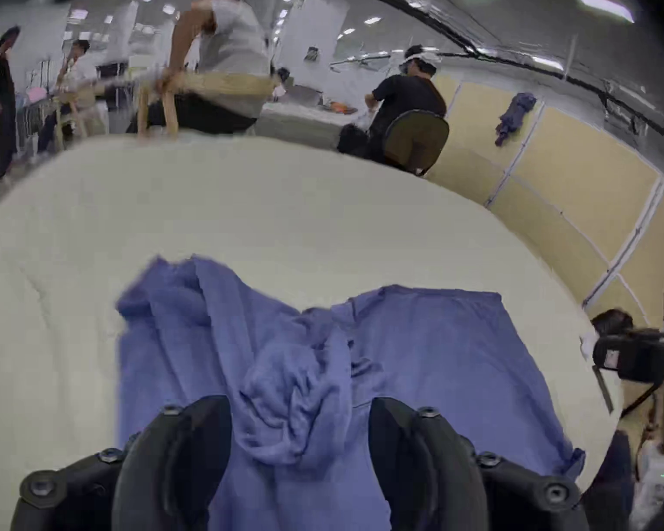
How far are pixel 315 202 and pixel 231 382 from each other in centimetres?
38.8

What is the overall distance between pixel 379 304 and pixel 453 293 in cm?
16.1

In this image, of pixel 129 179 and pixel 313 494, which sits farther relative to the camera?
pixel 129 179

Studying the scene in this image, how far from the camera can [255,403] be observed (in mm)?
159

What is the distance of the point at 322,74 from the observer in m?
4.905

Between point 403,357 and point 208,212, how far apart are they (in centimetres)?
35.3

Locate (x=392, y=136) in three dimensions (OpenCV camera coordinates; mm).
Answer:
(354, -728, 1262)

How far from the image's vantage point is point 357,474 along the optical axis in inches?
5.89

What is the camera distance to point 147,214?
1.031ft

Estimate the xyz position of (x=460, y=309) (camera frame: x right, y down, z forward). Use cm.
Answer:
(20.2, 6.4, 35.2)

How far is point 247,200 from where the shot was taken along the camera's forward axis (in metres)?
0.418

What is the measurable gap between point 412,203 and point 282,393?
63.2 centimetres

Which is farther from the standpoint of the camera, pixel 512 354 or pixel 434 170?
pixel 434 170

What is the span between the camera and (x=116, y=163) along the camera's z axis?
438 mm

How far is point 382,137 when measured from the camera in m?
1.319

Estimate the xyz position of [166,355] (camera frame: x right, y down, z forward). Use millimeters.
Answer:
(-138, 74, 165)

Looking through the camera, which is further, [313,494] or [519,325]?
[519,325]

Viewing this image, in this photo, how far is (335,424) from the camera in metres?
0.153

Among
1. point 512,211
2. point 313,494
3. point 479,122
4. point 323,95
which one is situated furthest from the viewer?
point 323,95

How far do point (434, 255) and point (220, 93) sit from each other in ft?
2.856

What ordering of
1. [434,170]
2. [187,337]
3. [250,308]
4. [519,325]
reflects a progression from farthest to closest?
[434,170], [519,325], [250,308], [187,337]

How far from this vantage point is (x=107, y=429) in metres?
0.106

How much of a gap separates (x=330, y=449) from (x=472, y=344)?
25.5cm
